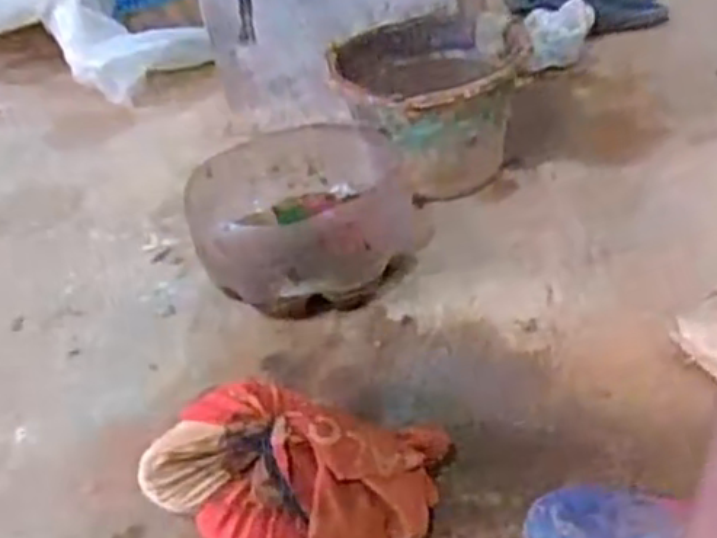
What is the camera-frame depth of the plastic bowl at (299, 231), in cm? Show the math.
Edges: (184, 217), (415, 217)
Physical size across the line of sight ≈ 26.3 cm
Size in the image = 415 - 184 = 231 px
Focal length ≈ 920 px
Depth = focal length × physical size / size in the image = 920 × 26.3 / 231 = 104.7 cm
